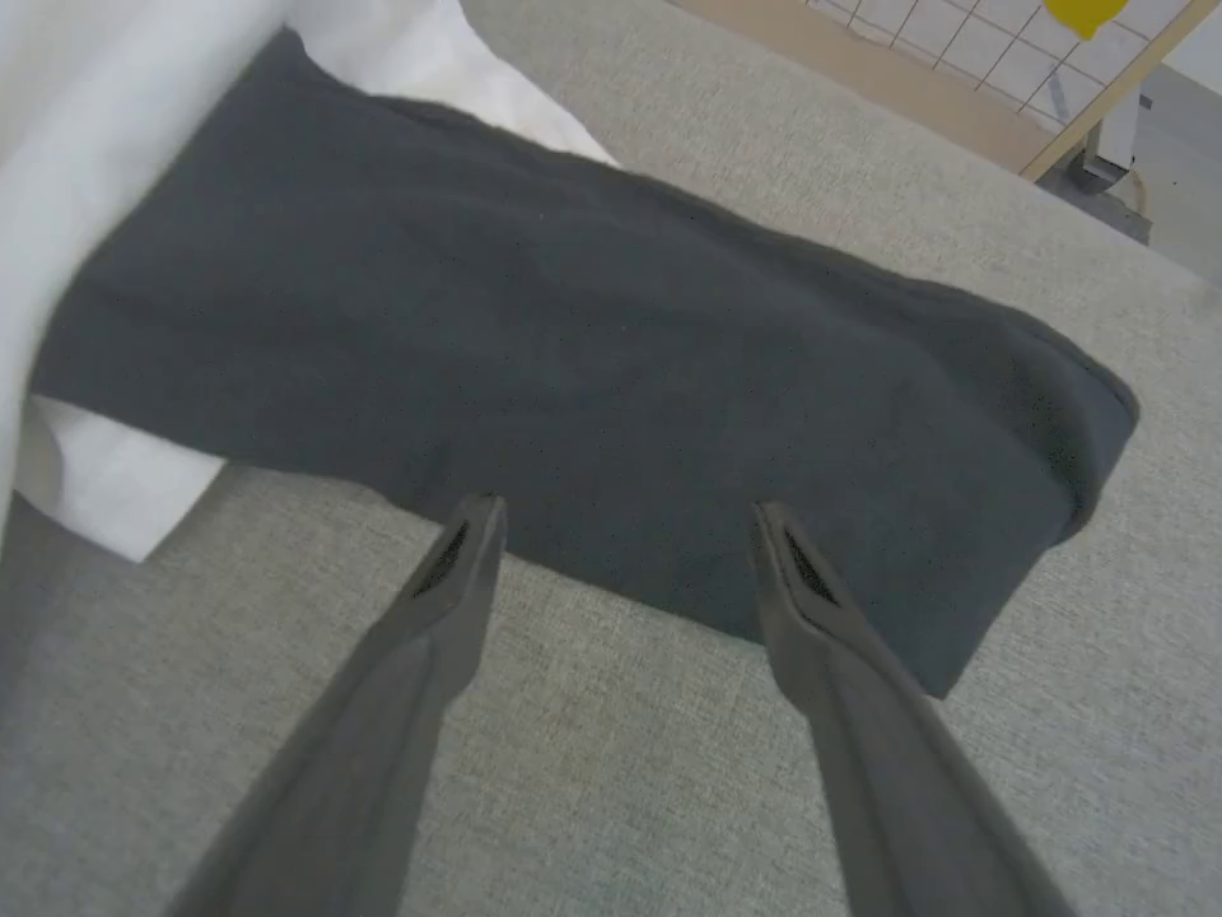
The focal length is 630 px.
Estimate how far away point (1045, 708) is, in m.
0.148
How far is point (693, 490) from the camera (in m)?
0.156
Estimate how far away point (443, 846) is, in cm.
12.4
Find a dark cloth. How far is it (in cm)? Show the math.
Position in the image: (400, 303)
Edges: (141, 204), (1044, 549)
Size in pixels = sqrt((1044 - 141)**2 + (549 - 204)**2) = 967 px
True size ~ 25.1 cm
Depth = focal length * true size / size in pixels = 630 * 25.1 / 967 = 16.4 cm
